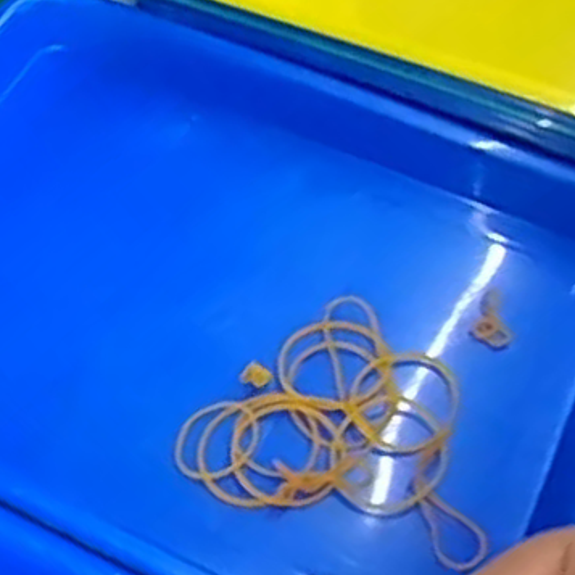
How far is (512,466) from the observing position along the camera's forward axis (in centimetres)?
41.6

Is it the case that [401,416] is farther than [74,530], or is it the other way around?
[401,416]

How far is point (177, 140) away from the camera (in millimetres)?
504

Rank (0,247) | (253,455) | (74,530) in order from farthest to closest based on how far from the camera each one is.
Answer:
(0,247), (253,455), (74,530)

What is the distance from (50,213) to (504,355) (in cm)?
21.5

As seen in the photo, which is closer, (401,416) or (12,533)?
(12,533)

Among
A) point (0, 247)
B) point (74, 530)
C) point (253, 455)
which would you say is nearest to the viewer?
point (74, 530)

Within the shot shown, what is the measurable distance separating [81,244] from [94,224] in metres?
0.011

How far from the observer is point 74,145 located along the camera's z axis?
496 mm

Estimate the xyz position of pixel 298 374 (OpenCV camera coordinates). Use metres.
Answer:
(0.004, 0.036, 0.430)

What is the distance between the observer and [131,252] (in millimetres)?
497

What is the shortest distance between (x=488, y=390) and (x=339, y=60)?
16.4cm

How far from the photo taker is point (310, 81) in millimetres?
496

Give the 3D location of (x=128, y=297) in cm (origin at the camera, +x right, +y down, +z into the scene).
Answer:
(-7.5, 0.4, 48.7)

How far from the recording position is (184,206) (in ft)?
1.650

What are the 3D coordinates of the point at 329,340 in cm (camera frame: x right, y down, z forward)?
(1.7, 2.2, 44.1)

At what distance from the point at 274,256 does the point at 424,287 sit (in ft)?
0.231

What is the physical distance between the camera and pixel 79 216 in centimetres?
49.3

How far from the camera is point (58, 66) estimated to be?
50.3 cm

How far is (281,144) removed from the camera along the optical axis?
0.504m

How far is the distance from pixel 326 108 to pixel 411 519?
199 mm

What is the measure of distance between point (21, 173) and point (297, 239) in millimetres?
135

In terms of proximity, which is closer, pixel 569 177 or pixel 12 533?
pixel 12 533
